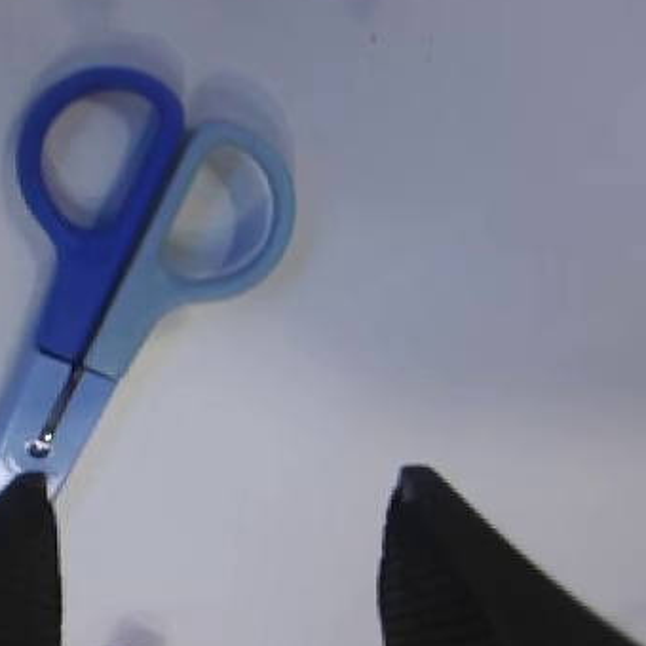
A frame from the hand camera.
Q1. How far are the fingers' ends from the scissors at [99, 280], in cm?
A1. ~6.7 cm.

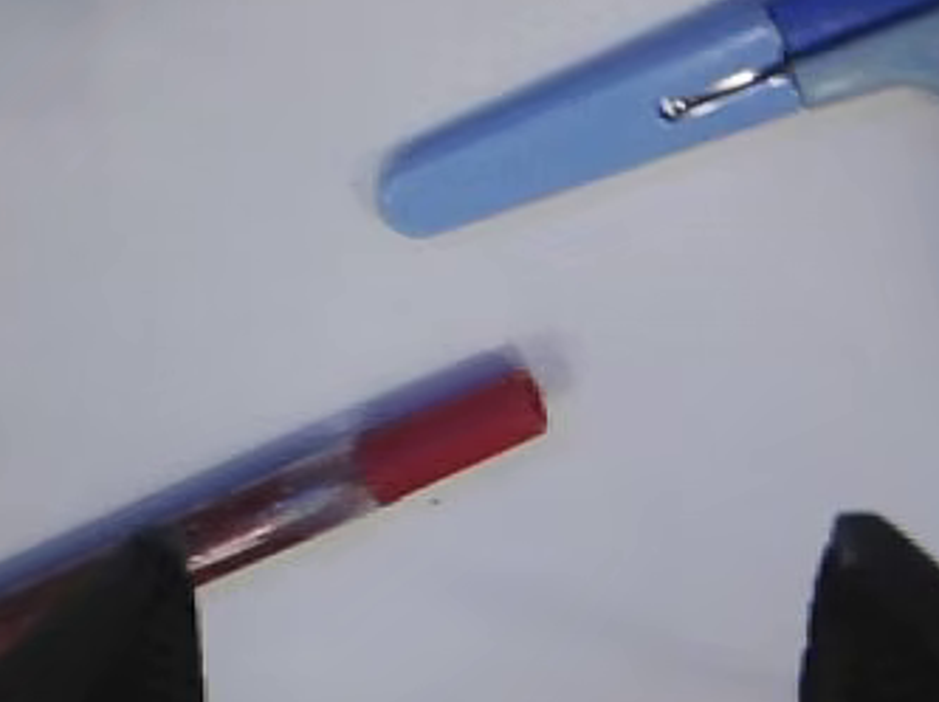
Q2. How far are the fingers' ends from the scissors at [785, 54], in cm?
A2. ~11.6 cm.

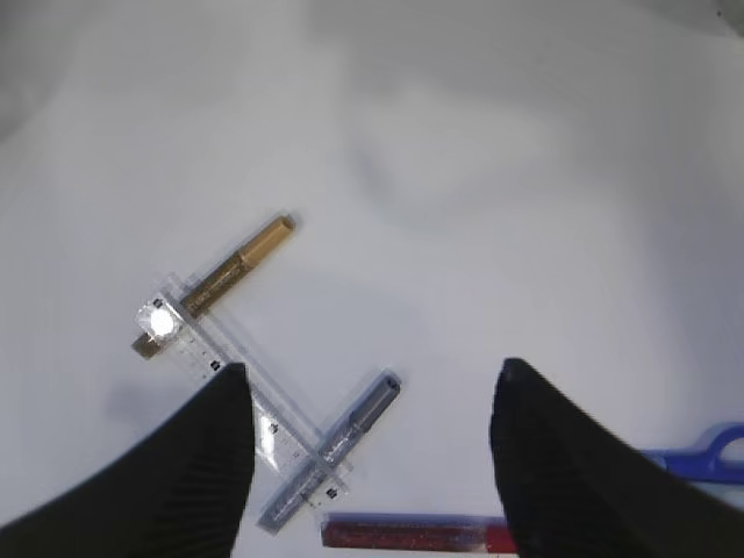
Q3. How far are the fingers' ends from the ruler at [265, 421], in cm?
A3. ~24.5 cm.

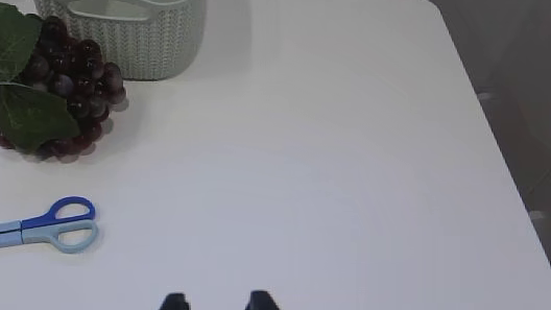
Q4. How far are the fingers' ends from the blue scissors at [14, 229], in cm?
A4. ~30.7 cm.

